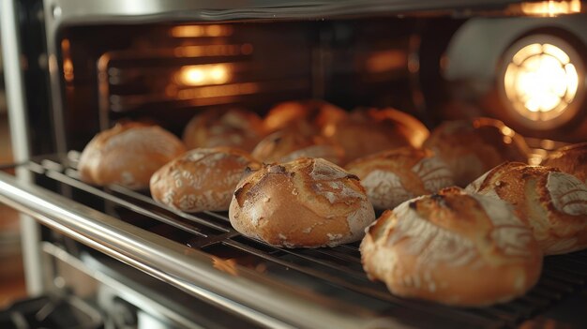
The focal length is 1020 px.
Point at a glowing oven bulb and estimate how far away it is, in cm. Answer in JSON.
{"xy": [540, 82], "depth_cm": 88.9}
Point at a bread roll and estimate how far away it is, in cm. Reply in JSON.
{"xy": [452, 250], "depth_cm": 57.0}
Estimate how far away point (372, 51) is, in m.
1.069
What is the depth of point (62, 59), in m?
0.874
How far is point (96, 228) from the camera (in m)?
0.621
